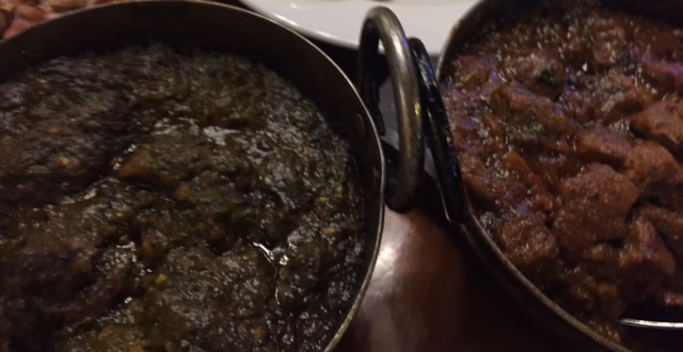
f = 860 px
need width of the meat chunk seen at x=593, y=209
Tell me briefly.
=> Just about 0.026 meters.
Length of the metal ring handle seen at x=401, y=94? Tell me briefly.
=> 0.057 meters end to end.
